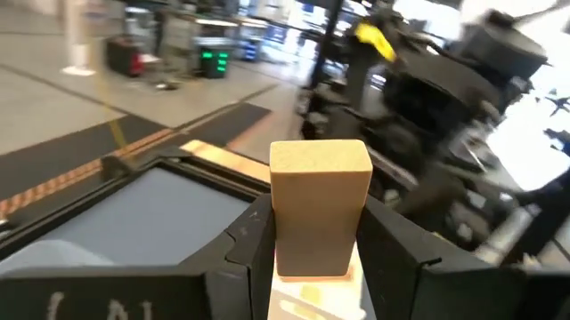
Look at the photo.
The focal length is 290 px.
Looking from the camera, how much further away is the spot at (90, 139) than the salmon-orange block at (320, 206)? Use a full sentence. The offset in depth of the spot at (90, 139) relative to the salmon-orange block at (320, 206) is 2.09 m.
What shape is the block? The block is a rectangular box shape with slightly rounded corners.
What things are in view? Gripper fingers, a tan-orange block, a dark-framed grey surface, blurry black equipment, floor
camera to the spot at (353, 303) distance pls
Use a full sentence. The camera sees the spot at (353, 303) at a depth of 0.36 m.
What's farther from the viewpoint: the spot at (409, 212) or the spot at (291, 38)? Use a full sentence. Comparing how far the spot at (409, 212) and the spot at (291, 38) are from the camera, the farther is the spot at (291, 38).
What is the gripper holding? A tan-orange block
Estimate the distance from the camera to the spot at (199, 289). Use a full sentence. Relative to the camera, the spot at (199, 289) sits at a depth of 0.04 m.
